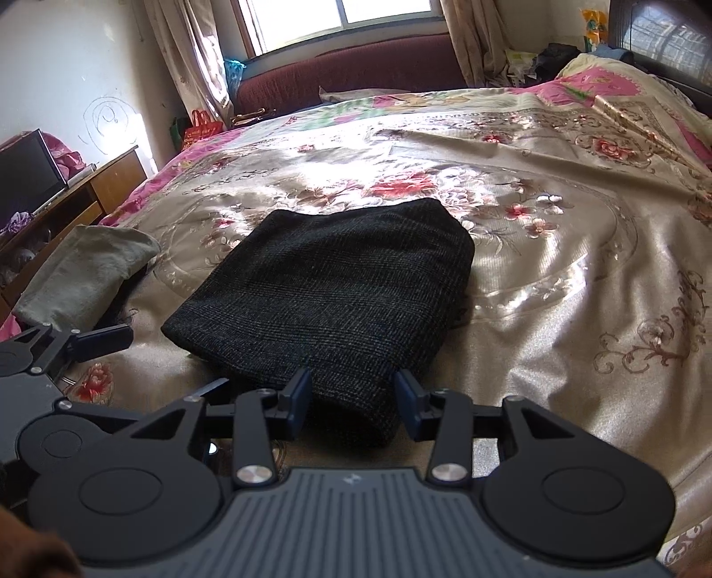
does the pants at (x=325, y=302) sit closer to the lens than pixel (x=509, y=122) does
yep
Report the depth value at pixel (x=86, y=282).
372 mm
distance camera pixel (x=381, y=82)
1836 mm
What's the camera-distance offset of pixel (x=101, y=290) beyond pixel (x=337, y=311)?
136 mm
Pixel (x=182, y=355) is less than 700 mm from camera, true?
yep
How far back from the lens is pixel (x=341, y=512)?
47 mm
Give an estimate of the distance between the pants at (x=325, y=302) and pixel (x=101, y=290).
349 mm
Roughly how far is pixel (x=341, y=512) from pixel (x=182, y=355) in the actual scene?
296 mm
